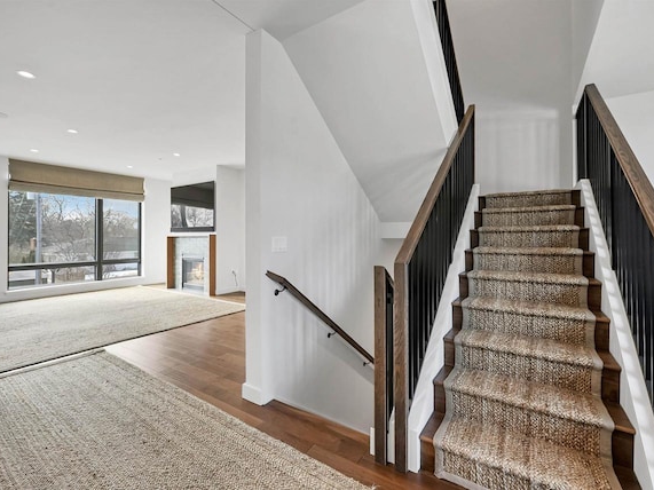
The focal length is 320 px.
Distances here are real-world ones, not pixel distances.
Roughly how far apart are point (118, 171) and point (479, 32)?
682 centimetres

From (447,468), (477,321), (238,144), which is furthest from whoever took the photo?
(238,144)

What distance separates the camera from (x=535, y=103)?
11.8ft

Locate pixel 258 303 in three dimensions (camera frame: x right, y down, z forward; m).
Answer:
(-0.47, 0.41, 2.26)

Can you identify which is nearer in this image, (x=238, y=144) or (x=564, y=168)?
(x=564, y=168)

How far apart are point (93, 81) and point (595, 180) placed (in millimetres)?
4268

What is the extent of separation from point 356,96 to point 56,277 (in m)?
6.90

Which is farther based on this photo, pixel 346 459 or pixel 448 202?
pixel 448 202

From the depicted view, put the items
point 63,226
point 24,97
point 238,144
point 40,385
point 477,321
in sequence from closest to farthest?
point 477,321, point 40,385, point 24,97, point 238,144, point 63,226

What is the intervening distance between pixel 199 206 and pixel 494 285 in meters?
5.95

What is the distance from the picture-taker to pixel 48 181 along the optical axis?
19.7ft

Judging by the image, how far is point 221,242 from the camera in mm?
6391

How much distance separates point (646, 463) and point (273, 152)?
2.40 metres

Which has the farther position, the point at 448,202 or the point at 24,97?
the point at 24,97

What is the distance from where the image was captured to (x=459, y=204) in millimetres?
2600

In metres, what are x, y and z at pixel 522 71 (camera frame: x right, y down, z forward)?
(2.20, -1.94, 3.58)

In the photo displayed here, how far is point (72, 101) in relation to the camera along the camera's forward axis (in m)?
3.42

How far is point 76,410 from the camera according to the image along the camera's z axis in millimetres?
2143

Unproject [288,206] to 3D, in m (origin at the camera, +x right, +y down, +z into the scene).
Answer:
(-0.29, -0.29, 2.47)

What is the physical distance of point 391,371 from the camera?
1685 millimetres

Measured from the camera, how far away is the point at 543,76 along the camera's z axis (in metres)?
3.50

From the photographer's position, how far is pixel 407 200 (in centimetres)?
342

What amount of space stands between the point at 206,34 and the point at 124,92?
1425 mm
